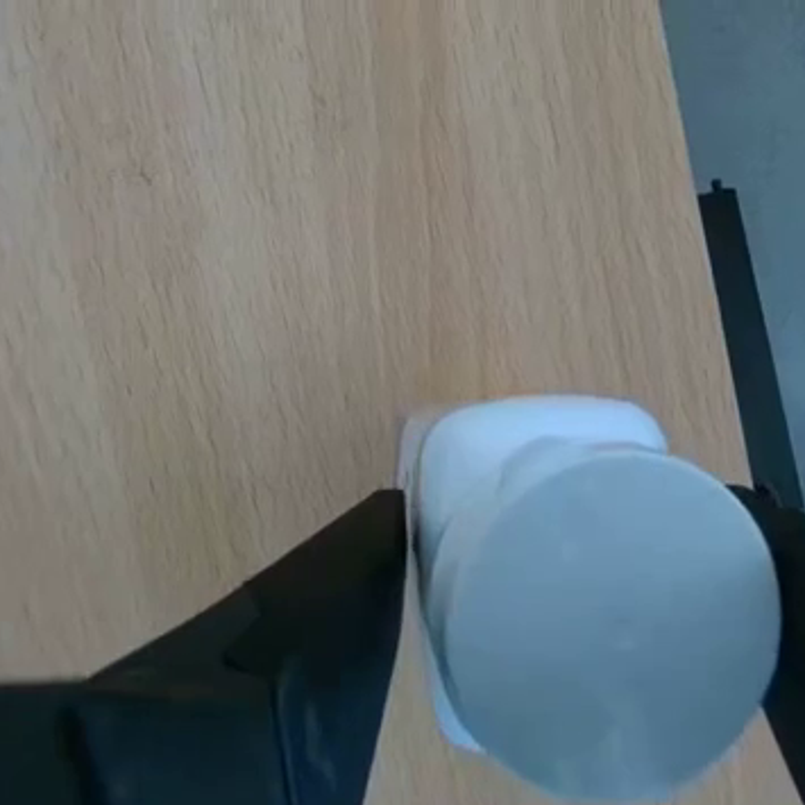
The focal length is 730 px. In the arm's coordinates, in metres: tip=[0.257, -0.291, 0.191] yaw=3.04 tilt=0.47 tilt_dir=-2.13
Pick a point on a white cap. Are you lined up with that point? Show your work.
White cap: at (740, 613)
Where the gripper would land: (560, 528)
Error right in the picture ≈ 0.011 m
Error up in the picture ≈ -0.006 m
Picture right, in the arm's axes = (cos(yaw), sin(yaw)) = (cos(3.04), sin(3.04)) = (-0.995, 0.101)
Picture up, in the arm's axes = (-sin(yaw), cos(yaw)) = (-0.101, -0.995)
Move = error right · picture right + error up · picture up = 0.011 · (-0.995, 0.101) + (-0.006) · (-0.101, -0.995) = (-0.010, 0.007) m
Goal = tip + move = (0.257, -0.291) + (-0.010, 0.007) = (0.247, -0.284) m
Length of the move = √((-0.010)² + 0.007²) = 0.012 m
Lined up (within 0.02 m)? 0.012 < 0.02, so yes
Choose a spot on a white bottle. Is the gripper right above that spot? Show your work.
White bottle: at (558, 570)
Where the gripper would land: (560, 528)
Error right in the picture ≈ -0.010 m
Error up in the picture ≈ 0.000 m
Picture right, in the arm's axes = (cos(yaw), sin(yaw)) = (cos(3.04), sin(3.04)) = (-0.995, 0.101)
Picture up, in the arm's axes = (-sin(yaw), cos(yaw)) = (-0.101, -0.995)
Move = error right · picture right + error up · picture up = -0.010 · (-0.995, 0.101) + 0.000 · (-0.101, -0.995) = (0.010, -0.001) m
Goal = tip + move = (0.257, -0.291) + (0.010, -0.001) = (0.267, -0.292) m
Length of the move = √(0.010² + (-0.001)²) = 0.010 m
Lined up (within 0.02 m)? 0.010 < 0.02, so yes
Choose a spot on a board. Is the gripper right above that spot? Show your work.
Board: at (107, 273)
Where the gripper would land: (560, 528)
Error right in the picture ≈ -0.077 m
Error up in the picture ≈ 0.046 m
Picture right, in the arm's axes = (cos(yaw), sin(yaw)) = (cos(3.04), sin(3.04)) = (-0.995, 0.101)
Picture up, in the arm's axes = (-sin(yaw), cos(yaw)) = (-0.101, -0.995)
Move = error right · picture right + error up · picture up = -0.077 · (-0.995, 0.101) + 0.046 · (-0.101, -0.995) = (0.072, -0.054) m
Goal = tip + move = (0.257, -0.291) + (0.072, -0.054) = (0.329, -0.345) m
Length of the move = √(0.072² + (-0.054)²) = 0.090 m
Lined up (within 0.02 m)? 0.090 ≥ 0.02, so no
